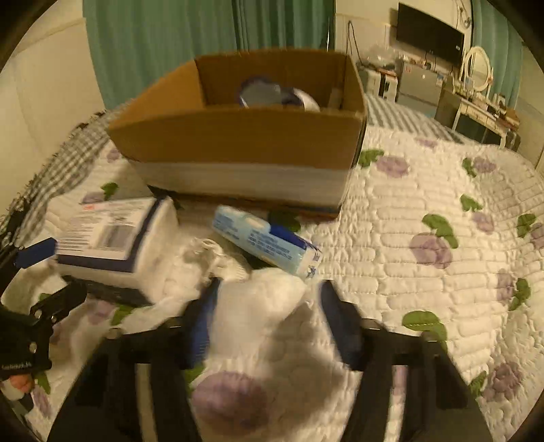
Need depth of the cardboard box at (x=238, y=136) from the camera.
Estimated at 4.9 inches.

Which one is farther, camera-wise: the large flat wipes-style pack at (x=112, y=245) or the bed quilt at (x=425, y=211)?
That's the bed quilt.

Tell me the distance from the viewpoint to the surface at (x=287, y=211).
Roughly 7.7 inches from the viewpoint.

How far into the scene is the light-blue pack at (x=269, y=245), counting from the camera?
About 5.1 inches from the camera.

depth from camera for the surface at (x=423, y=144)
The depth is 9.3 inches.

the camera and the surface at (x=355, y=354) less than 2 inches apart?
No

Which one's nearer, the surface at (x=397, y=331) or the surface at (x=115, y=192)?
The surface at (x=397, y=331) is closer.

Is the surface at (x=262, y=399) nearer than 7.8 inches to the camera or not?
Yes

